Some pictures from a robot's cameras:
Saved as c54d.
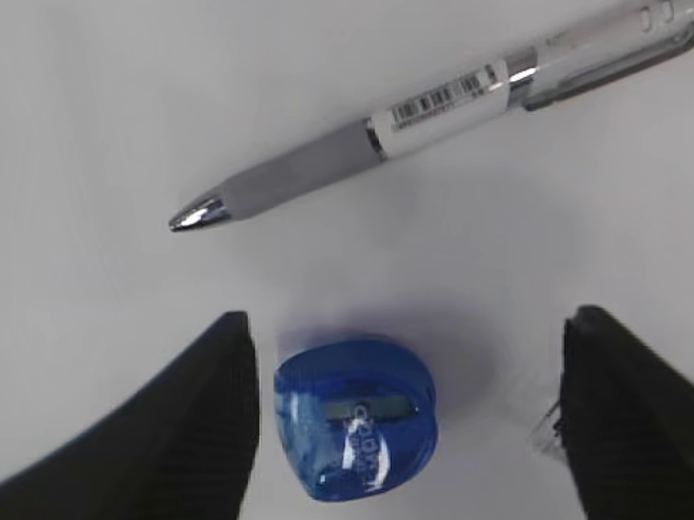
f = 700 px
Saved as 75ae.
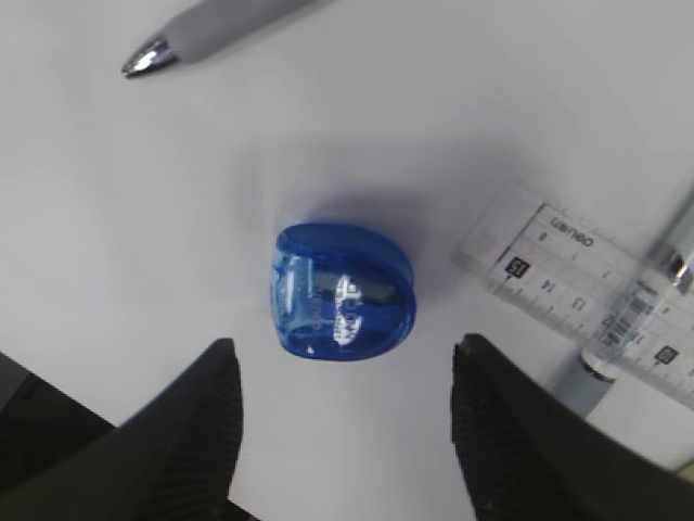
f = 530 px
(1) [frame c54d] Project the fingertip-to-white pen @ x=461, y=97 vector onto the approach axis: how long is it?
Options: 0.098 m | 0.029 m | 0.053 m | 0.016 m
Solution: 0.053 m
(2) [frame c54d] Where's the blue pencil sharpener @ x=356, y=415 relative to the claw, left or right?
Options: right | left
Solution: left
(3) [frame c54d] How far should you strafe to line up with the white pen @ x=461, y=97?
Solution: right by 0.014 m
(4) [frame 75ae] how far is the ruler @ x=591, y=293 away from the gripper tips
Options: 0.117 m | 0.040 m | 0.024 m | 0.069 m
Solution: 0.069 m
